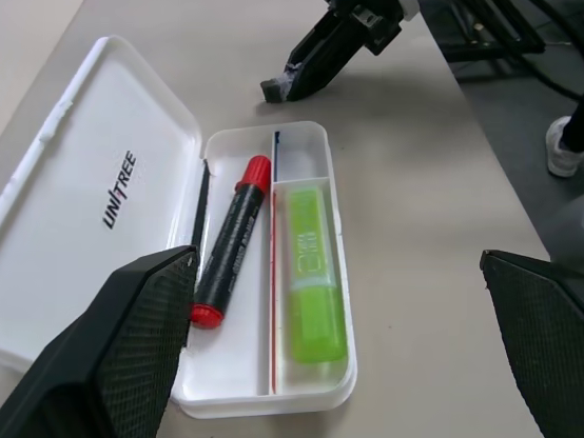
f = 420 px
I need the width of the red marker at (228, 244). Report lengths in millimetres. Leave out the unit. 16
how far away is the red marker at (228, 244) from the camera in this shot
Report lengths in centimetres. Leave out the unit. 22.4
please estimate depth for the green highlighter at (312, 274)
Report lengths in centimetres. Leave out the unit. 20.6
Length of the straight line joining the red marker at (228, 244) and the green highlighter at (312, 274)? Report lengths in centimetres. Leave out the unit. 5.1
